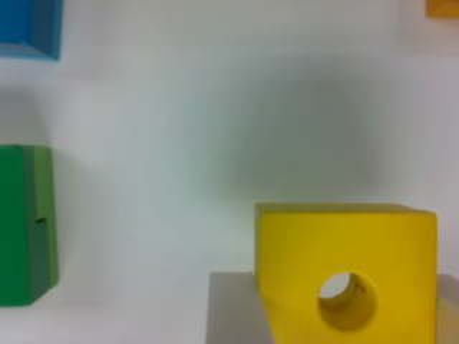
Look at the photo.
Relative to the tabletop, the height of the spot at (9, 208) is 1.2 inches.
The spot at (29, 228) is 1.1 inches above the tabletop.
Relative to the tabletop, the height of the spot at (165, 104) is 0.0 inches.
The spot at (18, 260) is 1.1 inches above the tabletop.
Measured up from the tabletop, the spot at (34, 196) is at 0.8 inches.
